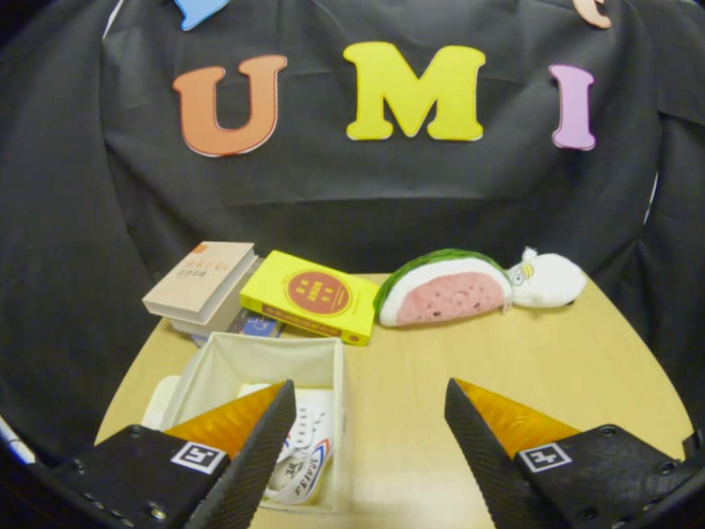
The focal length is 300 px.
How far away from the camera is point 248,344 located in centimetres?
39.1

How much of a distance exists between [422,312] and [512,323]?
20.5cm

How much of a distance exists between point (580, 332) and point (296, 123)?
86.7 cm

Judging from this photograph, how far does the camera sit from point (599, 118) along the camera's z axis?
1.891ft

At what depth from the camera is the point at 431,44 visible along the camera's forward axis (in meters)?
0.538

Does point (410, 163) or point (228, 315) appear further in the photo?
point (410, 163)

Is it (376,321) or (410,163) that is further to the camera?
(410,163)

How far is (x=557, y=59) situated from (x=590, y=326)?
83.2 cm

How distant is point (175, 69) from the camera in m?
0.561

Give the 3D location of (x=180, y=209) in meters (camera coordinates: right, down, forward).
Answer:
(-0.515, -0.181, 0.782)

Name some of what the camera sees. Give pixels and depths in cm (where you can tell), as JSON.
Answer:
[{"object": "small white plush", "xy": [550, 280], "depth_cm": 54.6}, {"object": "yellow book", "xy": [313, 296], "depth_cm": 58.7}, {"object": "watermelon-slice plush", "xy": [441, 289], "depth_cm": 56.4}, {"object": "storage box", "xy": [238, 360], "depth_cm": 41.6}, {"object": "white shoe", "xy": [306, 464]}]

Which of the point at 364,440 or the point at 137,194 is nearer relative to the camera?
the point at 364,440

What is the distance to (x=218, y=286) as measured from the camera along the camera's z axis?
55.8 centimetres

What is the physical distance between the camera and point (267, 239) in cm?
83.6

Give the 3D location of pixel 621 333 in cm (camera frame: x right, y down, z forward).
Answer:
(58.6, 18.5, 45.0)

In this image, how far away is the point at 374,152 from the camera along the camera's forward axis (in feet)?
2.329

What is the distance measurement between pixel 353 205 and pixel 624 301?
1139 millimetres

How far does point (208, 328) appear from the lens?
50.3 cm
